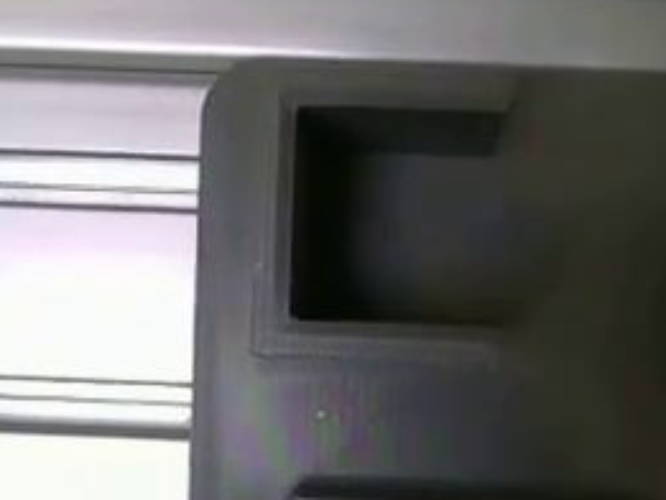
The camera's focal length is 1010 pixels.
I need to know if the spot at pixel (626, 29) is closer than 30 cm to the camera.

yes

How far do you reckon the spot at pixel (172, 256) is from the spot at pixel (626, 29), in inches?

roughly 3 in

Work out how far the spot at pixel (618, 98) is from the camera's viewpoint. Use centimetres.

roughly 17 cm

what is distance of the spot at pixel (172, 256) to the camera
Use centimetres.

roughly 18 cm

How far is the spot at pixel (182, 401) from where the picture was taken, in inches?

roughly 7 in

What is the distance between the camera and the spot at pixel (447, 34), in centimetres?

roughly 18 cm

